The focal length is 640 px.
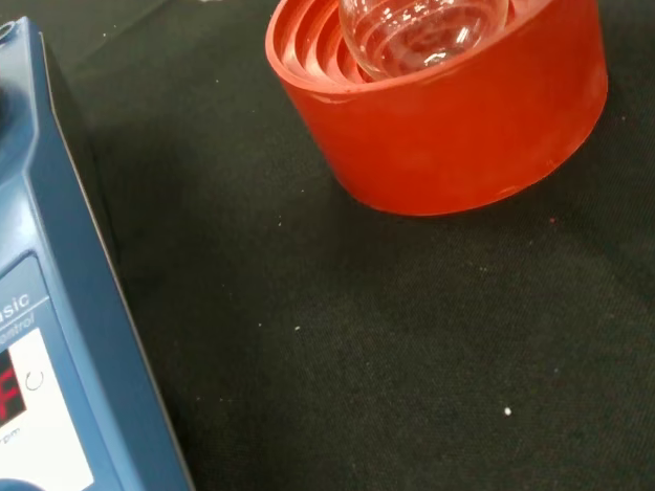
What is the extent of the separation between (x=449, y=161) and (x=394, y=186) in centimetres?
1.9

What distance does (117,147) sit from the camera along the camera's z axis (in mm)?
295

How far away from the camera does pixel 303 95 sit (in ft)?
0.577

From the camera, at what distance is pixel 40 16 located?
18.14 inches

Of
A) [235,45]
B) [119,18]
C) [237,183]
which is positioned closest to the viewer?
[237,183]

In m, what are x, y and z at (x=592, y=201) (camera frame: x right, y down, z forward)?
(0.071, -0.012, 0.171)

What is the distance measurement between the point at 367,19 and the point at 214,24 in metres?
0.169

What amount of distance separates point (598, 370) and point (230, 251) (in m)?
0.122

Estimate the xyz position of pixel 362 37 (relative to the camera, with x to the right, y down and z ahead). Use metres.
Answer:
(0.010, -0.062, 0.190)

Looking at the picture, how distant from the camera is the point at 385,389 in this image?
0.160m

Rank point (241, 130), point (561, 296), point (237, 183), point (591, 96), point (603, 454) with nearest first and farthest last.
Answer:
point (603, 454)
point (561, 296)
point (591, 96)
point (237, 183)
point (241, 130)

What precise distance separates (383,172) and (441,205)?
0.020 m

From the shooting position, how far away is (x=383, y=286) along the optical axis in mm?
181

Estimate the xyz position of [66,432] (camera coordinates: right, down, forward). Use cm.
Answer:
(-5.4, 3.9, 13.5)

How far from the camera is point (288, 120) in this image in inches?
9.97

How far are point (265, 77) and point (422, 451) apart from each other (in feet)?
0.615

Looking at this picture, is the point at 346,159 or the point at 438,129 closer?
the point at 438,129

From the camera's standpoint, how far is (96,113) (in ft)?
1.066

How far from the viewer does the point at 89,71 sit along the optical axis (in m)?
0.363

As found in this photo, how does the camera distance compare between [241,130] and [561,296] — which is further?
[241,130]

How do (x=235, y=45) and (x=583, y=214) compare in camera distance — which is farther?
(x=235, y=45)

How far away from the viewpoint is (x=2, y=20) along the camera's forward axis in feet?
1.616

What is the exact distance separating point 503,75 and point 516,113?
0.042ft
